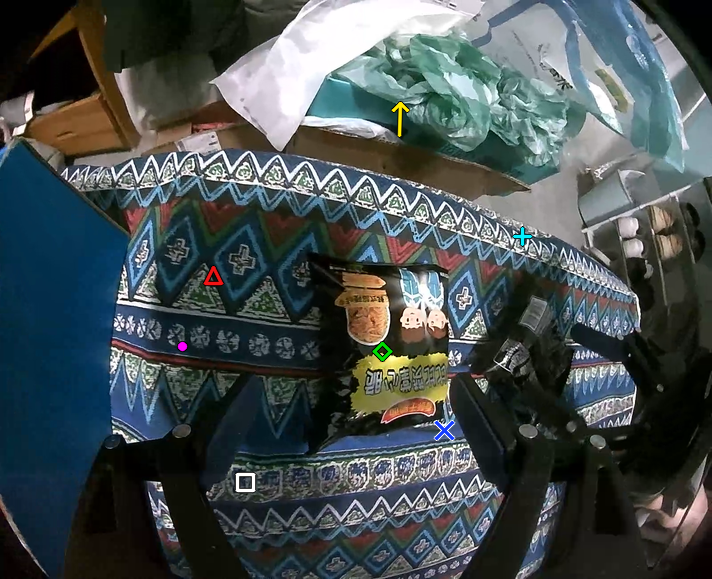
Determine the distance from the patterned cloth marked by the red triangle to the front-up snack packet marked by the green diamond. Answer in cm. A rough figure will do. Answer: About 9cm
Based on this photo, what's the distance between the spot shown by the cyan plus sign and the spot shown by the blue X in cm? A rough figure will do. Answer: About 16cm
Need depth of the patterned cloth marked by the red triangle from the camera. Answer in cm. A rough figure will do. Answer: About 12cm
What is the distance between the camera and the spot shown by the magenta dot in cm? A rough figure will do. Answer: About 11cm
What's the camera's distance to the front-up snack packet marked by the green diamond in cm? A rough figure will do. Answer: About 13cm
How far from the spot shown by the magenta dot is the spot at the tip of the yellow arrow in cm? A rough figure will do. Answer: About 23cm
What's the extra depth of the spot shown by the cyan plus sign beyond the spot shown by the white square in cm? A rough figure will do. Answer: About 7cm
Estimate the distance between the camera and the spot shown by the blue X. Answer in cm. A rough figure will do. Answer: About 17cm
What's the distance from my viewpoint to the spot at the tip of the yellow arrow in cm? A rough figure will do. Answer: About 18cm
